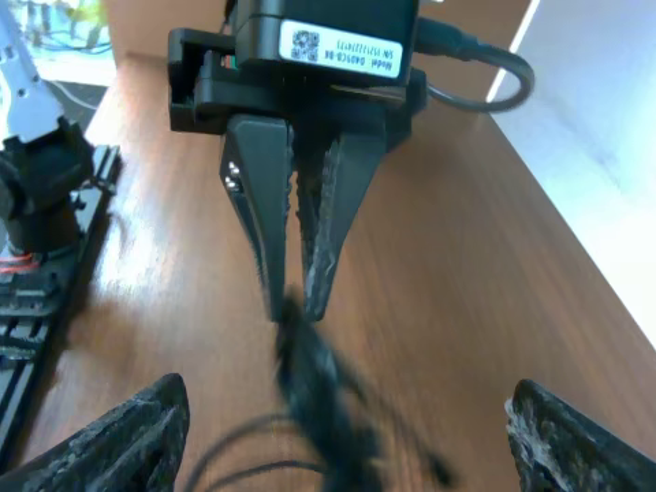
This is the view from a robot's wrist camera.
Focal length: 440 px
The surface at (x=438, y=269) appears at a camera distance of 62.4 cm.
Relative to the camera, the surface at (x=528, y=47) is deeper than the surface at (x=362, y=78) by 79.1 cm.
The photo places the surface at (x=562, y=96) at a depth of 81.3 cm.
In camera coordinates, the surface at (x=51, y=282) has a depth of 45.4 cm.
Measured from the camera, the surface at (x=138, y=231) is 56.8 cm away.
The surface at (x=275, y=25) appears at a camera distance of 12.4 cm.
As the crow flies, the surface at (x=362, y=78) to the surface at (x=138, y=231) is 49.7 cm.
